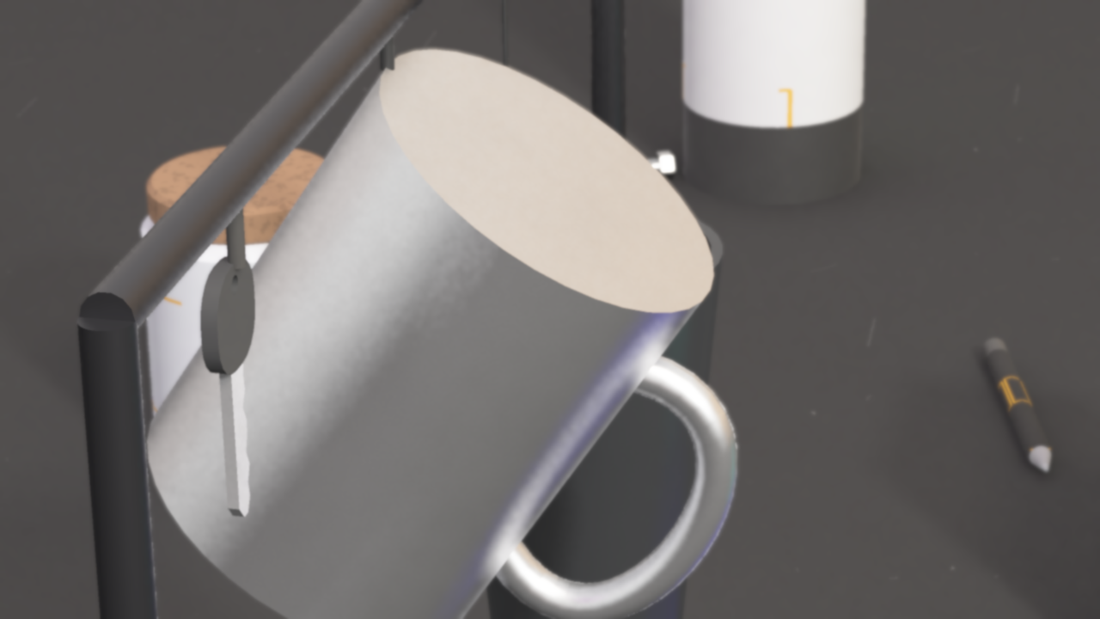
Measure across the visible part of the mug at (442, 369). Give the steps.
Actual size: about 12.5 cm
Edges: (264, 250), (710, 547)
Size in pixels = sqrt((710 - 264)^2 + (547 - 250)^2) = 536 px
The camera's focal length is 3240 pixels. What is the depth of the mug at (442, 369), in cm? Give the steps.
Distance from the camera = focal length * actual size / size in pixels = 3240 * 12.5 / 536 = 75.6 cm
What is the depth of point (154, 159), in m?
1.646
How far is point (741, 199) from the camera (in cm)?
157.8
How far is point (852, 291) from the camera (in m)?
1.474
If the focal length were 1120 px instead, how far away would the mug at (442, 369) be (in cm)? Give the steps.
Distance from the camera = focal length * actual size / size in pixels = 1120 * 12.5 / 536 = 26.1 cm
